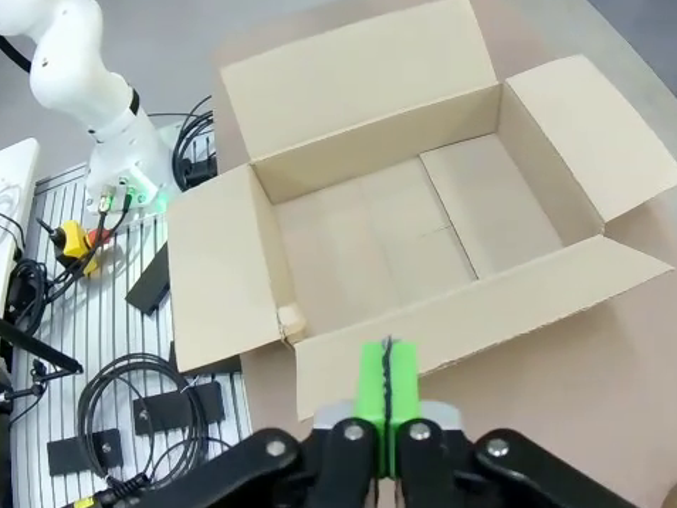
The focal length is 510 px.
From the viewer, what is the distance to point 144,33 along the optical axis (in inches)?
102.99

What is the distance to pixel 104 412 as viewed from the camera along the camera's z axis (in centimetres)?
75.1

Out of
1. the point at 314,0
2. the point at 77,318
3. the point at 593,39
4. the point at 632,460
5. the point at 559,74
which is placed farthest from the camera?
the point at 314,0

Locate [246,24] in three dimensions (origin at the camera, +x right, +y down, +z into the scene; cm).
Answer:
(-49.3, -119.4, 244.0)

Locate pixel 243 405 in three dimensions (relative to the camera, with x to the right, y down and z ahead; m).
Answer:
(-0.142, 0.225, 0.724)

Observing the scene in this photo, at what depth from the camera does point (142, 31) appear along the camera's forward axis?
2.63m

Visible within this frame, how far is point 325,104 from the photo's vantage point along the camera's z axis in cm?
61.5

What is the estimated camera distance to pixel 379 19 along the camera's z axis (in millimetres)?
588

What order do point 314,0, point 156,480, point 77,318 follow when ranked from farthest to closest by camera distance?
point 314,0, point 77,318, point 156,480

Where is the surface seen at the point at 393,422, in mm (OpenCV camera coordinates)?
(12, 38, 110)

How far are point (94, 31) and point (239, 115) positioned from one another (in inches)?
12.70

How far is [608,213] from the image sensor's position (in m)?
0.49

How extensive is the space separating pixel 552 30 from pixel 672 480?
2.18 metres

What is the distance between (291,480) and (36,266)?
936mm

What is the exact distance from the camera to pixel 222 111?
2.724 feet

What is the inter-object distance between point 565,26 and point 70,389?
240.3 cm

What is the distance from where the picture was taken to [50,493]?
2.245 ft

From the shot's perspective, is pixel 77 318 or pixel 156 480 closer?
pixel 156 480

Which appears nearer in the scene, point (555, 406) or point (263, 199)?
point (555, 406)

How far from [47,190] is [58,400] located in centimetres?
51.4

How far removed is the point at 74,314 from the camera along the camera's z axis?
0.86 m

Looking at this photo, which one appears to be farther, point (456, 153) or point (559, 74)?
point (456, 153)

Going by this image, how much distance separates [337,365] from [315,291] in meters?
0.20
